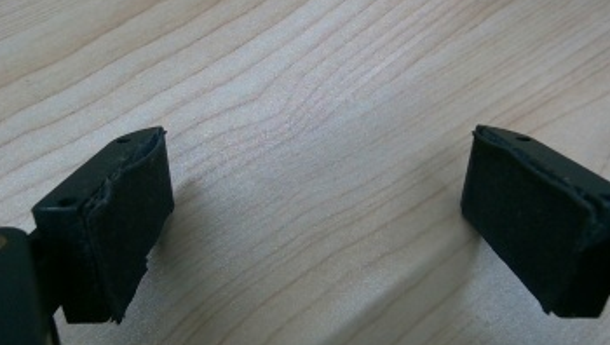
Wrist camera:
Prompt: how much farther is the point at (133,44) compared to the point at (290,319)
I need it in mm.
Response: 28

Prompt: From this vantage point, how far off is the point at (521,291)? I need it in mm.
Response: 96

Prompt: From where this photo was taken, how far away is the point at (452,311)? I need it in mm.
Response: 93

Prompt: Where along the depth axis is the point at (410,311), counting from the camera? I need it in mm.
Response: 93

